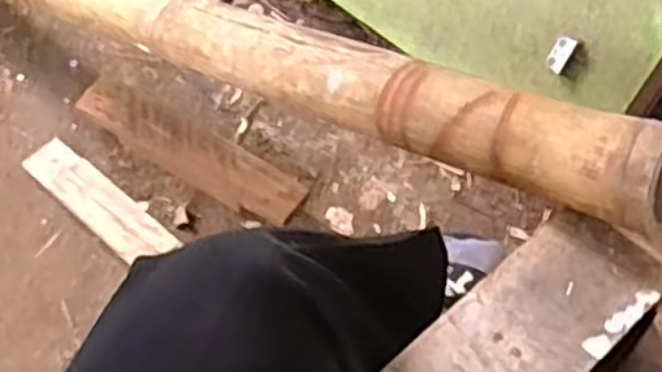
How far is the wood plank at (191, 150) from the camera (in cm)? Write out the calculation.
Edges: (85, 90), (296, 211)
True size ≈ 28.6 cm
Apparent size = sqrt((296 - 85)^2 + (211 - 90)^2) = 243 px
Focal length ≈ 850 px
Distance = focal length * true size / apparent size = 850 * 28.6 / 243 = 100.0 cm
